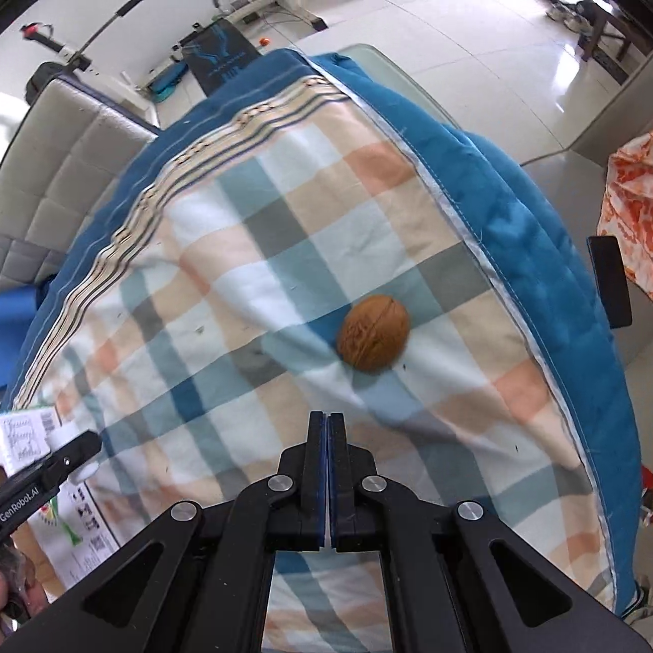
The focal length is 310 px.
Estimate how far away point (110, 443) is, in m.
0.245
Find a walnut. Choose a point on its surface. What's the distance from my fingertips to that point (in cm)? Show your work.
Where the fingertips would meet: pixel (326, 427), depth ≈ 12.9 cm
Walnut: pixel (373, 333), depth ≈ 15.0 cm
Ahead = object depth - fingertip depth = 15.0 - 12.9 = 2.1 cm
Right of the fingertips ≈ 2.3 cm
Down from the fingertips ≈ -4.1 cm
Straight-line distance = sqrt(ahead^2 + right^2 + down^2) = sqrt(2.1^2 + 2.3^2 + (-4.1)^2) = 5.1 cm
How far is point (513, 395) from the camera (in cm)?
14.0
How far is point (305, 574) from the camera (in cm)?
18.7
